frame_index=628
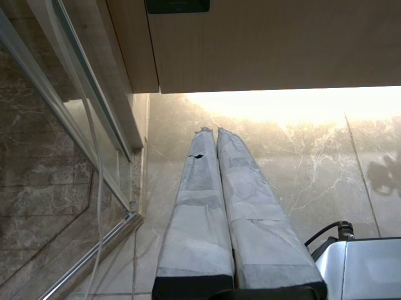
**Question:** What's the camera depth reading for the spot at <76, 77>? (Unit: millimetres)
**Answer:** 407 millimeters

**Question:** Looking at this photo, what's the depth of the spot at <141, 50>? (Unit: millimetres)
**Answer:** 544 millimeters

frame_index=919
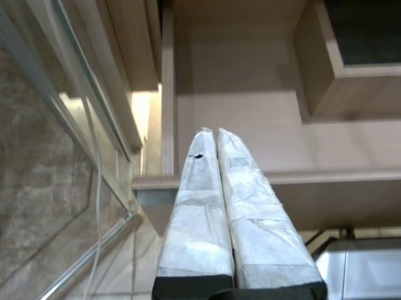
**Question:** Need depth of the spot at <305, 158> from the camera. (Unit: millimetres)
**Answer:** 523 millimeters

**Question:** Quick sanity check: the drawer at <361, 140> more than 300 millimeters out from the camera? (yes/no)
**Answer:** yes

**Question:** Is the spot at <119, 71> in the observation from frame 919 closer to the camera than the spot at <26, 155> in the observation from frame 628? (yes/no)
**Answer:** yes

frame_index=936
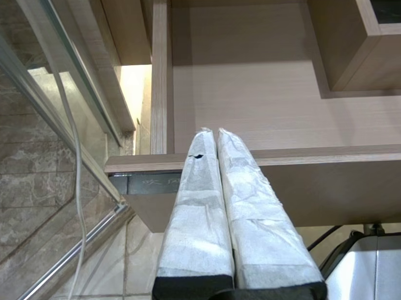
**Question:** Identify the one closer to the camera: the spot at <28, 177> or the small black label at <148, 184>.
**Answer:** the small black label at <148, 184>

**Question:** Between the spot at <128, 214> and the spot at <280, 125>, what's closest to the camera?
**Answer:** the spot at <280, 125>

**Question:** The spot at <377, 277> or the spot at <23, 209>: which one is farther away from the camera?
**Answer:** the spot at <23, 209>

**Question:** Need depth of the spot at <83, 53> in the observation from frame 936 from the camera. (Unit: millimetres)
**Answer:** 435 millimeters

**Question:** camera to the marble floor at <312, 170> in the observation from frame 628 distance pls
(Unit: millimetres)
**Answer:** 765 millimeters

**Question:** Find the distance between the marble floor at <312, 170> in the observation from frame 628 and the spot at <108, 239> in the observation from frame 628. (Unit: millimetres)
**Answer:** 498 millimeters

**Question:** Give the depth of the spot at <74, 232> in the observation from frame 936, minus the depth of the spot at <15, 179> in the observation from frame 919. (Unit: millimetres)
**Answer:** -131 millimeters

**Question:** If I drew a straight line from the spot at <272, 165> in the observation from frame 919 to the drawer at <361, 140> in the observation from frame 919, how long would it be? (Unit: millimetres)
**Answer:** 163 millimeters

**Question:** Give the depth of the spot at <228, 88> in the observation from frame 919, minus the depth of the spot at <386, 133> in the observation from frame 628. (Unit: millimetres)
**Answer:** -229 millimeters

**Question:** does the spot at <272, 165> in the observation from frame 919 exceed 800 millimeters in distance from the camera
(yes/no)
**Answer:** no

